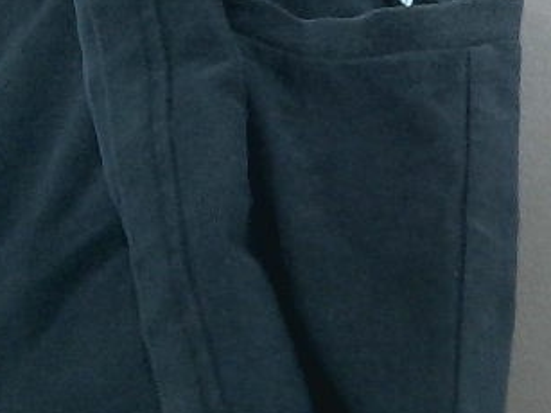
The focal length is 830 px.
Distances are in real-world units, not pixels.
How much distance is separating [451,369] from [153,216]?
0.084m

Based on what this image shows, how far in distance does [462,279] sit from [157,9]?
0.118 m

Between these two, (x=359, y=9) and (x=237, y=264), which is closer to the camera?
(x=237, y=264)

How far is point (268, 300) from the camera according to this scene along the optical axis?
206 millimetres

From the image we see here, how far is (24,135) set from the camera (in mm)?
257

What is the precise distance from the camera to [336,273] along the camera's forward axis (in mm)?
211

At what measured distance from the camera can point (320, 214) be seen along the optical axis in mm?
218

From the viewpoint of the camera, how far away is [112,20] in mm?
247

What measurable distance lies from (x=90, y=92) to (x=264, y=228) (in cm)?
6.7

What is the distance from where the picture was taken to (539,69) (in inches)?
9.21

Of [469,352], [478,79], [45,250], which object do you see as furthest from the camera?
[45,250]

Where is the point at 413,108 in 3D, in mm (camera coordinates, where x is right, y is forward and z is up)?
(37, 221, 26)

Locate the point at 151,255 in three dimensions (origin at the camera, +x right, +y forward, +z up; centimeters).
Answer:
(-3.1, 21.4, -1.2)

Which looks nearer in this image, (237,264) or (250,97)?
(237,264)

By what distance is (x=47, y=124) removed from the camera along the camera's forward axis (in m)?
0.257

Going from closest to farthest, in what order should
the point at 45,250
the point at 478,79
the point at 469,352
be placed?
the point at 469,352 → the point at 478,79 → the point at 45,250

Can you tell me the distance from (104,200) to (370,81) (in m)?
0.082

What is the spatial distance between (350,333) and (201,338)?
35 mm

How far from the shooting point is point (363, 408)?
19.5cm

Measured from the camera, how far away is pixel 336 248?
0.213 m

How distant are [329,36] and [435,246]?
6.9 cm

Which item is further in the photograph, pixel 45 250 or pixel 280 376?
pixel 45 250

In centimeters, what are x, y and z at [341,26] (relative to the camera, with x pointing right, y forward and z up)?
(1.9, 23.4, 5.1)
